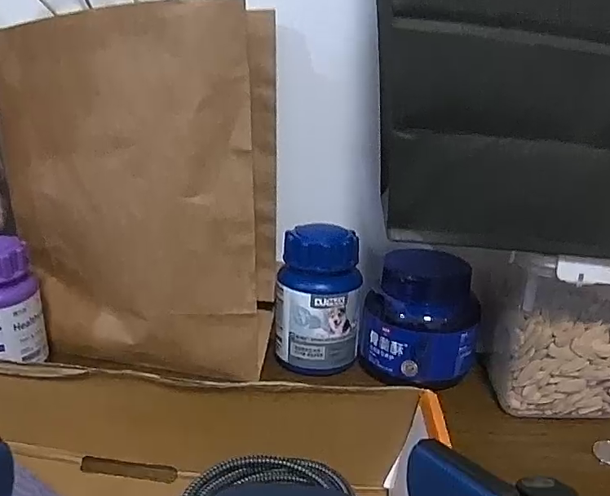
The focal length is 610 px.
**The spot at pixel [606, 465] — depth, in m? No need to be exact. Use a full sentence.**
The spot at pixel [606, 465] has a depth from the camera of 0.34 m.

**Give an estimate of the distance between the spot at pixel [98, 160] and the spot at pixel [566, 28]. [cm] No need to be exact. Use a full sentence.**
distance from the spot at pixel [98, 160] to the spot at pixel [566, 28] is roughly 31 cm

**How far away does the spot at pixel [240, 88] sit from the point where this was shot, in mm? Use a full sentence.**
The depth of the spot at pixel [240, 88] is 385 mm.

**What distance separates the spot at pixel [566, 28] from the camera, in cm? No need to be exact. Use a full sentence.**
In camera coordinates, the spot at pixel [566, 28] has a depth of 31 cm.

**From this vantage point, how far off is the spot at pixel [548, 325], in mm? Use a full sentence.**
Looking through the camera, the spot at pixel [548, 325] is about 370 mm away.

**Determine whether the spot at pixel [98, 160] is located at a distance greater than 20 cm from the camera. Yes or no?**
yes

